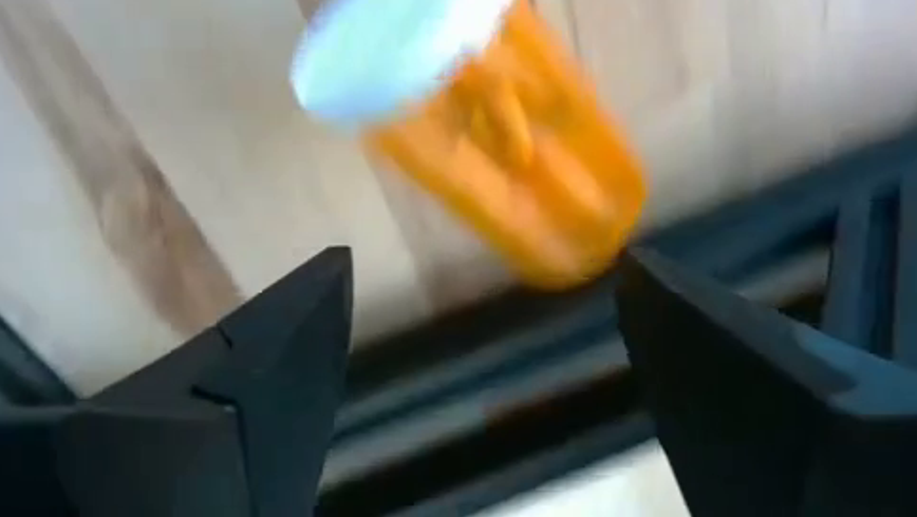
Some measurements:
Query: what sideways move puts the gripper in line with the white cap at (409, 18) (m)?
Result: left by 0.015
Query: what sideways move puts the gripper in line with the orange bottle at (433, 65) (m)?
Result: left by 0.012
